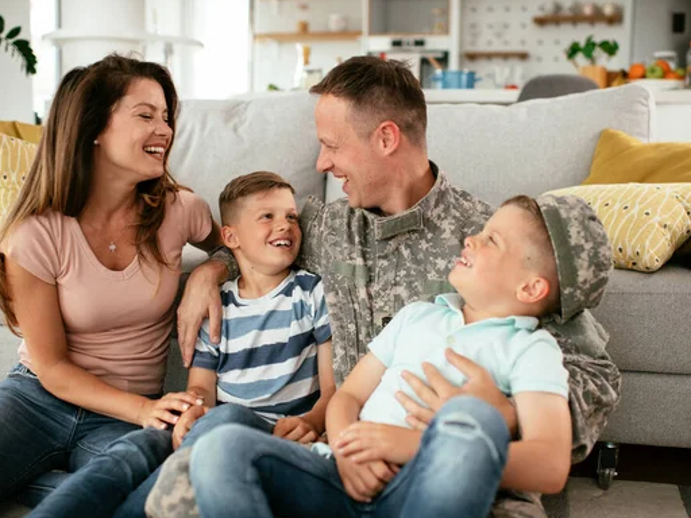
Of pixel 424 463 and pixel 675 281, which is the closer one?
pixel 424 463

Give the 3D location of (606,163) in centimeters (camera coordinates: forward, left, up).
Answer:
(231, -77, 28)

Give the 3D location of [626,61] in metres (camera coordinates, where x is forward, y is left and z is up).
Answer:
(7.26, -2.61, 1.83)

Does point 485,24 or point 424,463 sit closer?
point 424,463

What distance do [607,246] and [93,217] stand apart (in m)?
1.07

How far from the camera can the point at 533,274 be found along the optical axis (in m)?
1.22

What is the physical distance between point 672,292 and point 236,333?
1.03m

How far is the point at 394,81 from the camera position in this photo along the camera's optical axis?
5.24ft

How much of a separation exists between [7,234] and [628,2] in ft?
22.6

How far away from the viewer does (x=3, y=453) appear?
148 centimetres

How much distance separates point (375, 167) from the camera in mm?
1561

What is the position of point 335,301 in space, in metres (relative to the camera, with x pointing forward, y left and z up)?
(1.61, 0.02, -0.09)

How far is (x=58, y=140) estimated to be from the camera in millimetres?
1608

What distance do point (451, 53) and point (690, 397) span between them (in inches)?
234

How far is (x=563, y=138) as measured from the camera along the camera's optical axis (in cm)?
245

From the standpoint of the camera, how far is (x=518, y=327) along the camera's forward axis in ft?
3.99

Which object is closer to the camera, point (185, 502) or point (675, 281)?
point (185, 502)

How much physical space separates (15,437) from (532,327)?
101cm

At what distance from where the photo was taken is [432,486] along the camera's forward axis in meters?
0.96

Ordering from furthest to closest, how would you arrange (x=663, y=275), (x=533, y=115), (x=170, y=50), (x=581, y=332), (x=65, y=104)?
(x=170, y=50) → (x=533, y=115) → (x=663, y=275) → (x=65, y=104) → (x=581, y=332)

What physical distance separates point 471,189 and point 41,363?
1396 mm

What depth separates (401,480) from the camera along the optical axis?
1070mm

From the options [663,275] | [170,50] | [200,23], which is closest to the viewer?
[663,275]
